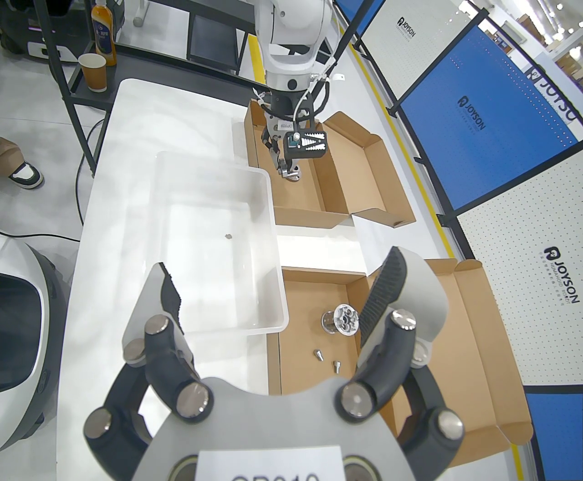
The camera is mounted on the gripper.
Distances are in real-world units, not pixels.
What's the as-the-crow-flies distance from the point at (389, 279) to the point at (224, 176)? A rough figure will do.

16 in

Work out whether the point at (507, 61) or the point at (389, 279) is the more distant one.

The point at (507, 61)

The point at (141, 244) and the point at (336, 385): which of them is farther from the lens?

The point at (141, 244)

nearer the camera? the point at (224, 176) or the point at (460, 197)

The point at (224, 176)

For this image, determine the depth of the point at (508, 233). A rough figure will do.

54 in

